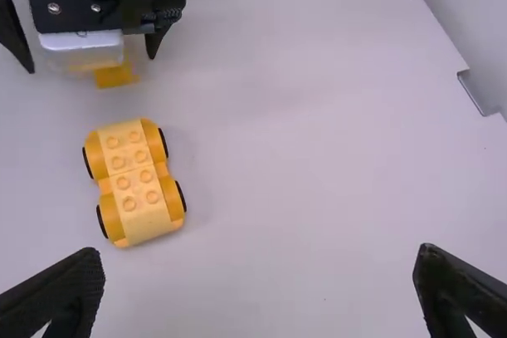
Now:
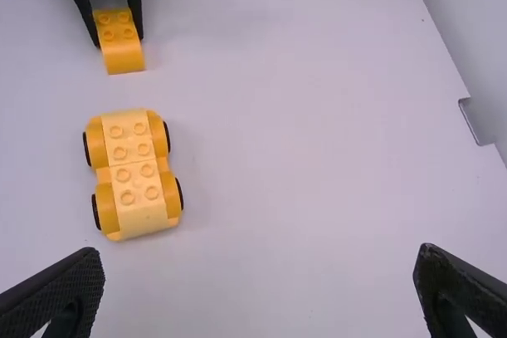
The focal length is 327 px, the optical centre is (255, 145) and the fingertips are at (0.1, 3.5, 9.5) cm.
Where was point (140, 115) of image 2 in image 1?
[134, 123]
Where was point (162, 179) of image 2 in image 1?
[161, 183]
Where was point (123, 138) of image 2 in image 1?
[119, 147]
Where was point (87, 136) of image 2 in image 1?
[86, 151]
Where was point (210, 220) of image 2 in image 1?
[212, 220]
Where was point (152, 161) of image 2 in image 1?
[150, 167]
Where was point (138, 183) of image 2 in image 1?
[137, 189]
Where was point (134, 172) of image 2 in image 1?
[133, 179]
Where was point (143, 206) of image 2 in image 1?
[145, 210]
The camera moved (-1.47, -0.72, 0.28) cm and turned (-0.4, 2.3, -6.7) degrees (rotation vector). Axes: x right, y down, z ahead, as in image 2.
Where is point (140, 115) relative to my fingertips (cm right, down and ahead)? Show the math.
Match in image 1: (134, 123)
Lens distortion: small
With the camera's turn undone = (134, 123) rotated by (0.4, -2.3, 6.7) degrees = (122, 105)
Parallax in x = 122 - 140 = -18 px
Pixels from centre = 122 - 255 = -133 px
Depth = (focal length * move right - pixels from centre * move ahead) / parallax = (327 * (-1.47) - (-133) * 0.28) / (-18) = (-480.69 - (-37.24)) / (-18) = -443.45 / (-18) = 24.6 cm
Right of the camera = (x - centre x) * depth / focal length = (140 - 255) * 24.6 / 327 = -8.7 cm
Down from the camera = (y - centre y) * depth / focal length = (115 - 145) * 24.6 / 327 = -2.3 cm
From the fingertips = (right, down, depth) - fingertips = (-8.7, -2.3, 24.6) - (0.1, 3.5, 9.5) = (-8.8, -5.8, 15.1) cm
If I closed now, would that point be between the fingertips? no
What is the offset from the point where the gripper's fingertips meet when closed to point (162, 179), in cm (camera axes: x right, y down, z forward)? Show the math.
Match in image 1: (161, 183)
Lens distortion: small
With the camera's turn undone = (161, 183) rotated by (0.4, -2.3, 6.7) degrees = (143, 169)
Parallax in x = 143 - 162 = -19 px
Pixels from centre = 143 - 255 = -112 px
Depth = (focal length * move right - pixels from centre * move ahead) / parallax = (327 * (-1.47) - (-112) * 0.28) / (-19) = (-480.69 - (-31.36)) / (-19) = -449.33 / (-19) = 23.6 cm
Right of the camera = (x - centre x) * depth / focal length = (162 - 255) * 23.6 / 327 = -6.7 cm
Down from the camera = (y - centre y) * depth / focal length = (179 - 145) * 23.6 / 327 = 2.5 cm
From the fingertips = (right, down, depth) - fingertips = (-6.7, 2.5, 23.6) - (0.1, 3.5, 9.5) = (-6.8, -1.0, 14.1) cm
If I closed now, would that point be between the fingertips? no
